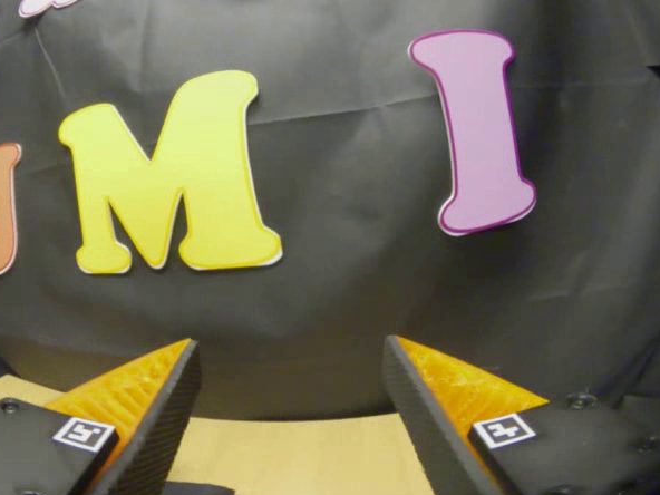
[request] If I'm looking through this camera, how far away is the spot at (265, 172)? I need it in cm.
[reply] 45.8 cm
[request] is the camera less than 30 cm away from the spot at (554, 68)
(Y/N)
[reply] N
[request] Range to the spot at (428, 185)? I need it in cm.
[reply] 44.9 cm
